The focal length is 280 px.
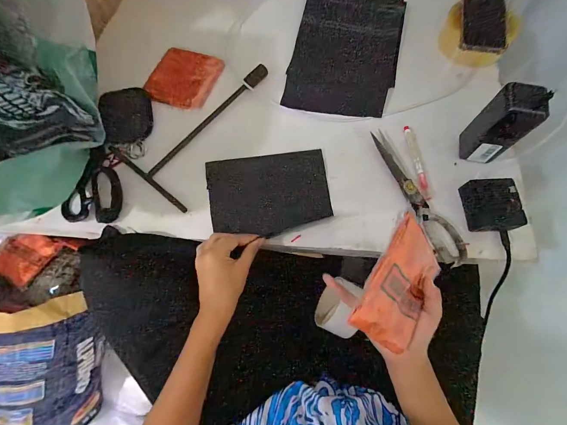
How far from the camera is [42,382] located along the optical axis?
2.499 feet

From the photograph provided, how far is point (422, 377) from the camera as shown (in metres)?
0.322

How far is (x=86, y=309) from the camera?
0.751 metres

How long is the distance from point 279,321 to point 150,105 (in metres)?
0.445

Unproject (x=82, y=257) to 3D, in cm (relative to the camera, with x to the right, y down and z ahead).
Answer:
(-51.4, 11.3, 75.5)

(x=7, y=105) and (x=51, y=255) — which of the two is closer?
(x=7, y=105)

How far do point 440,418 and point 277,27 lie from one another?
2.260 feet

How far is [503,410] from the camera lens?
62.4 centimetres

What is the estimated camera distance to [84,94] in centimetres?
43.3

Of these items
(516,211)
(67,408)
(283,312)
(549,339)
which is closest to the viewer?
(516,211)

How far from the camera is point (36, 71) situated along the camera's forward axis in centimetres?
44.3

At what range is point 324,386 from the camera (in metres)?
0.409

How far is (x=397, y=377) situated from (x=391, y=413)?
2.79 inches

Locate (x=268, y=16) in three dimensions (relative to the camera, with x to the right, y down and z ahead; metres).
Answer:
(-0.030, -0.409, 0.582)

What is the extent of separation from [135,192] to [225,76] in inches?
10.66

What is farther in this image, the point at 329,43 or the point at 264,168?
the point at 329,43

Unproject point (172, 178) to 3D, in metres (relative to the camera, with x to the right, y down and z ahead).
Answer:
(-0.181, -0.056, 0.473)

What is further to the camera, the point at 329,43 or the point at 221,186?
the point at 329,43

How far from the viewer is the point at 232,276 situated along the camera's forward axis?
366mm

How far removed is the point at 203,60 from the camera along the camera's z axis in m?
0.553

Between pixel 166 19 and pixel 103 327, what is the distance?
80.2cm

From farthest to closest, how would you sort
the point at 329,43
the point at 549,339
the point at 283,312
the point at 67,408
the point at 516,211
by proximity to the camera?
the point at 67,408 → the point at 549,339 → the point at 329,43 → the point at 283,312 → the point at 516,211

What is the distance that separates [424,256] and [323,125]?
29.3 cm
